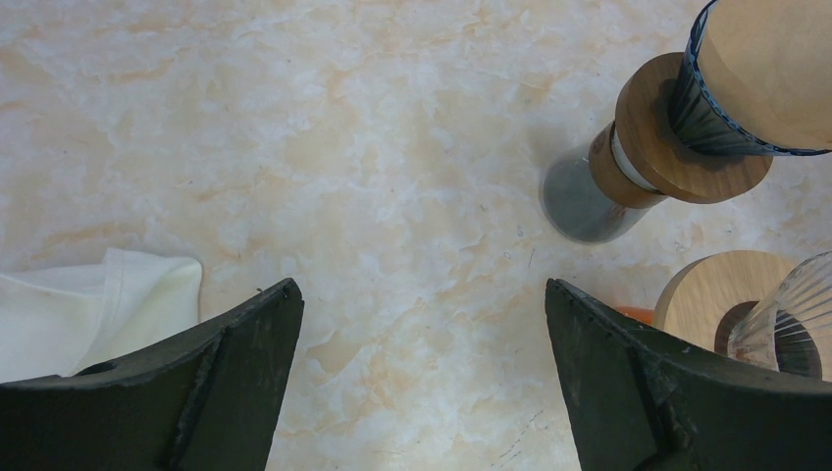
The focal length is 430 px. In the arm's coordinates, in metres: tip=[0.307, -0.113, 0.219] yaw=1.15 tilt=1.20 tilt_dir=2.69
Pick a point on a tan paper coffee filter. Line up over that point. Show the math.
Tan paper coffee filter: at (766, 41)
Where the gripper would land: (400, 340)
Gap right in the picture: about 0.139 m
Gap up in the picture: about 0.101 m
Picture right, in the arm's axes = (cos(yaw), sin(yaw)) = (cos(1.15), sin(1.15)) = (0.408, 0.913)
Picture up, in the arm's axes = (-sin(yaw), cos(yaw)) = (-0.913, 0.408)
Move = gap right * picture right + gap up * picture up = 0.139 * (0.408, 0.913) + 0.101 * (-0.913, 0.408) = (-0.036, 0.168) m
Target = tip + move = (0.307, -0.113) + (-0.036, 0.168) = (0.271, 0.055) m
Length of the move = sqrt((-0.036)^2 + 0.168^2) = 0.172 m
Lined up already (within 0.02 m)? 0.172 >= 0.02, so no
